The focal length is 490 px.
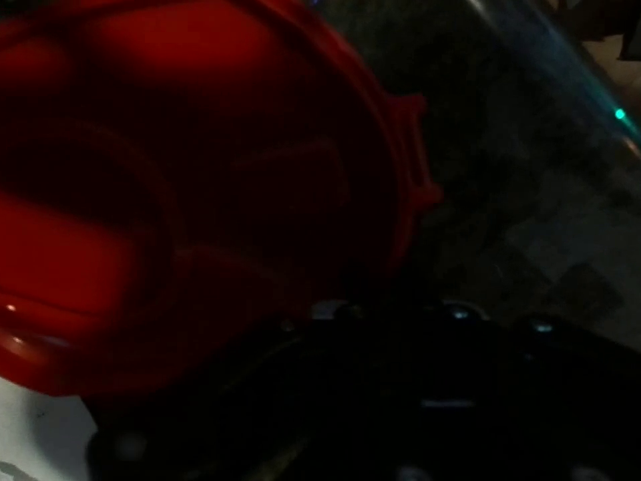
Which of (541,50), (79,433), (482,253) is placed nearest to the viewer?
(541,50)

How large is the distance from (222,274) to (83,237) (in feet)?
0.164

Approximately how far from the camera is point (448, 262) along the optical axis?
177mm

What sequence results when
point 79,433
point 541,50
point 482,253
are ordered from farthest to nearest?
1. point 79,433
2. point 482,253
3. point 541,50

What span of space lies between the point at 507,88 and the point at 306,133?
63 millimetres

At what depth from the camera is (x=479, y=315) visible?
0.131 m

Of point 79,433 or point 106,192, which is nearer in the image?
point 106,192

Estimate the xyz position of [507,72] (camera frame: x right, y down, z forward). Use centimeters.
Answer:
(5.6, -5.0, 15.2)

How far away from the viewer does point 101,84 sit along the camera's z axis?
14.3 cm

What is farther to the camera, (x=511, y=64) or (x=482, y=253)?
(x=482, y=253)

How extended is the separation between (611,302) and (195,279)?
0.145 m

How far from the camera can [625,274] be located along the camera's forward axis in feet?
0.567

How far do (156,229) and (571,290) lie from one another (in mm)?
145

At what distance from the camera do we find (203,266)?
166mm

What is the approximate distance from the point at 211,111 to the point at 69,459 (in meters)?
0.194

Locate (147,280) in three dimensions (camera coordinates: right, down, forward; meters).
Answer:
(-0.061, 0.014, 0.169)

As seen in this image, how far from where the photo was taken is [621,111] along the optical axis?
0.154m

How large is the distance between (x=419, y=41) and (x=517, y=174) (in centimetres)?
5.3

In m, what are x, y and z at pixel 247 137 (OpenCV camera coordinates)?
(-0.022, -0.031, 0.147)

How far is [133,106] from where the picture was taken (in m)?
0.146

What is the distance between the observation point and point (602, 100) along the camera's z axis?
0.153 m

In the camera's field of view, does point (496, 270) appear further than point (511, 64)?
Yes

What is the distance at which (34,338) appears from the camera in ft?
0.574
